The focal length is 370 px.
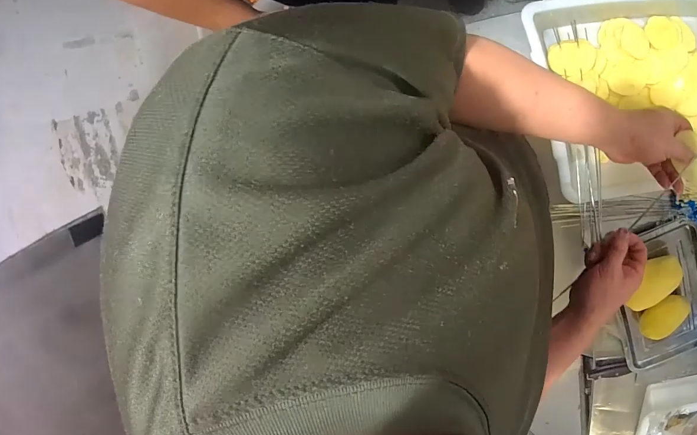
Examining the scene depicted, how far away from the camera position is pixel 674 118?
10.89 inches

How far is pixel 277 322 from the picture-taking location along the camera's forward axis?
0.344 feet

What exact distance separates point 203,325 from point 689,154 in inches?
18.48

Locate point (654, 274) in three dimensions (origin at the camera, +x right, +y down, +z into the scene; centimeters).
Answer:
(50.2, 8.4, 43.9)

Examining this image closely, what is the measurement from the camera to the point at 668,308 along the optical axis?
460 mm

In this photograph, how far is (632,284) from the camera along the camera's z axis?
1.073 feet

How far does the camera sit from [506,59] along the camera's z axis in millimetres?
286

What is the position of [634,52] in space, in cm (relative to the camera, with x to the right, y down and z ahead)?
(40.9, -26.0, 37.1)

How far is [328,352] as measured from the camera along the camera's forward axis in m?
0.11

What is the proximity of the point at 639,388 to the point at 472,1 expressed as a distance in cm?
131.6

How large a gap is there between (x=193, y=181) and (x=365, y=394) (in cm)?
8.5

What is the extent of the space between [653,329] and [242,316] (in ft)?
2.38

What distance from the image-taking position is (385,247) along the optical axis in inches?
4.82

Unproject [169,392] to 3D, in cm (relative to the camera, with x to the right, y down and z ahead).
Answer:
(-5.7, 5.2, 9.3)

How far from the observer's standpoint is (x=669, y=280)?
0.42m

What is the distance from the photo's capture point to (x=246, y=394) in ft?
0.33
